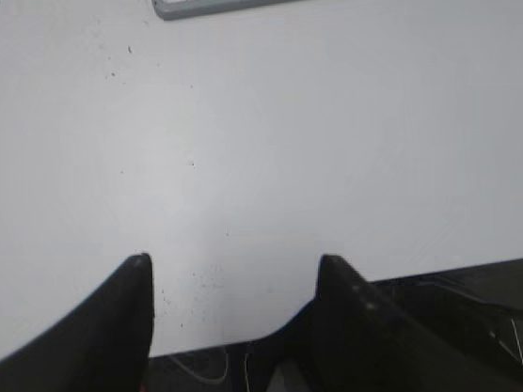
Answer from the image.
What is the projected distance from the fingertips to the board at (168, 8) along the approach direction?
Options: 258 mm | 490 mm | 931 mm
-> 258 mm
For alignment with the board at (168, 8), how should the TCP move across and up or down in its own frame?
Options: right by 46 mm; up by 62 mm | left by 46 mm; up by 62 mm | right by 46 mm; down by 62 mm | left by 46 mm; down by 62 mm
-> left by 46 mm; up by 62 mm
